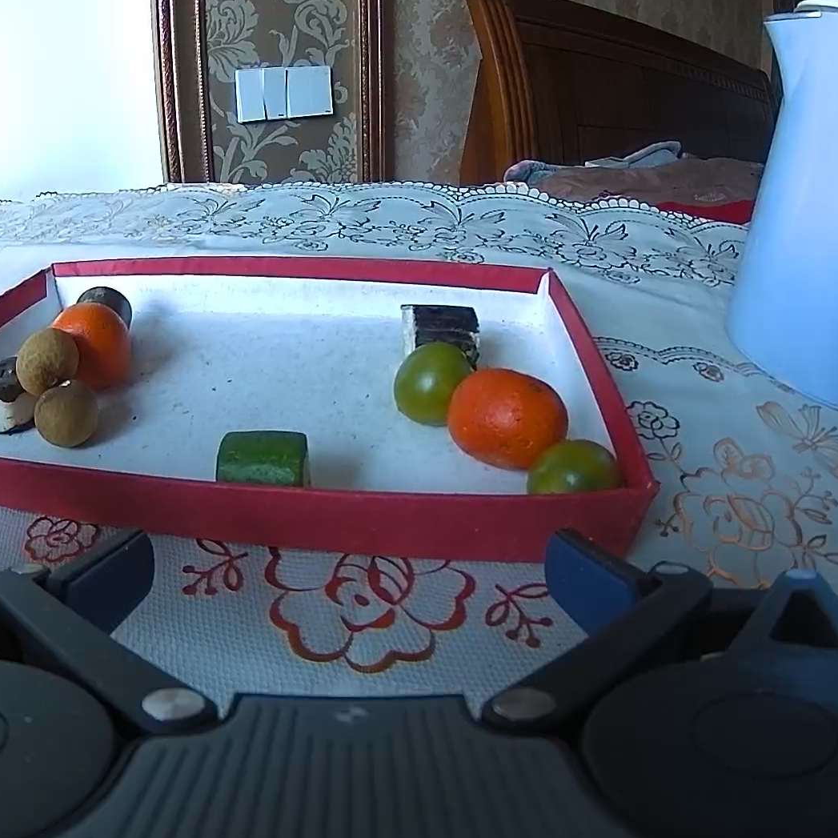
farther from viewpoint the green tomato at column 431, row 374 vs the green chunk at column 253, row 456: The green tomato
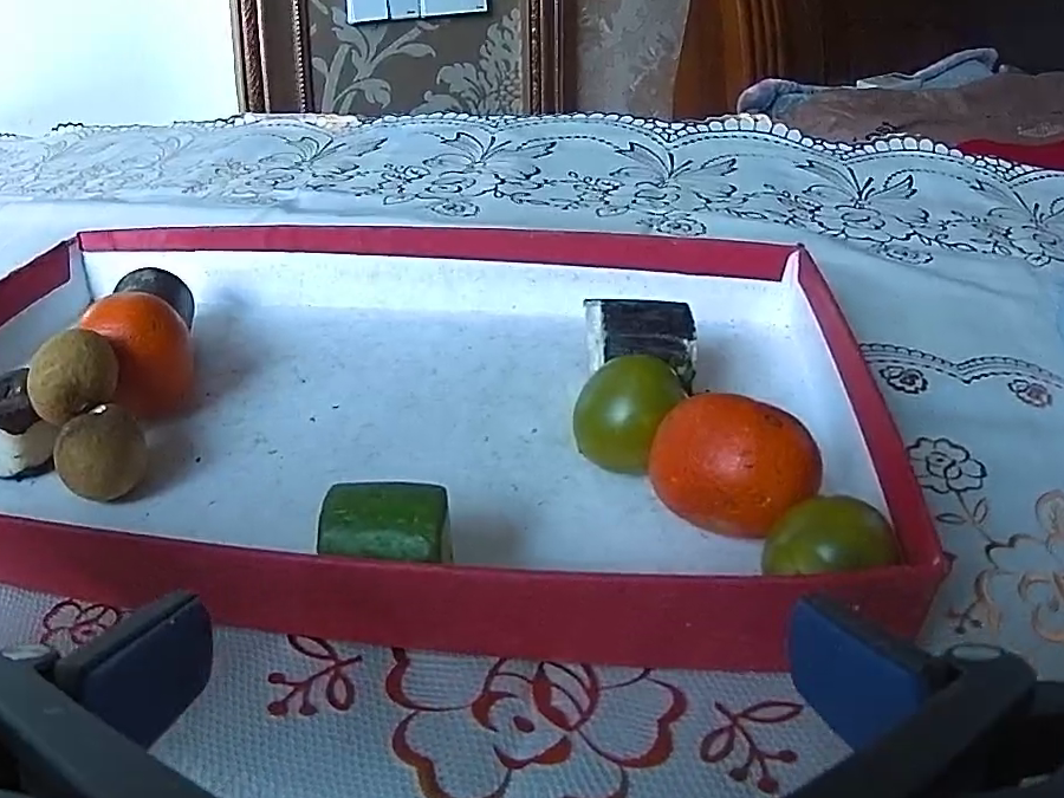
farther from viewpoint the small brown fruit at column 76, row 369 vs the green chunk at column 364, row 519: The small brown fruit
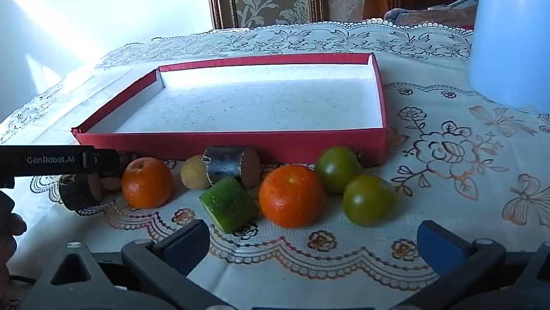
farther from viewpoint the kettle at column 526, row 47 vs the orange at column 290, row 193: The kettle
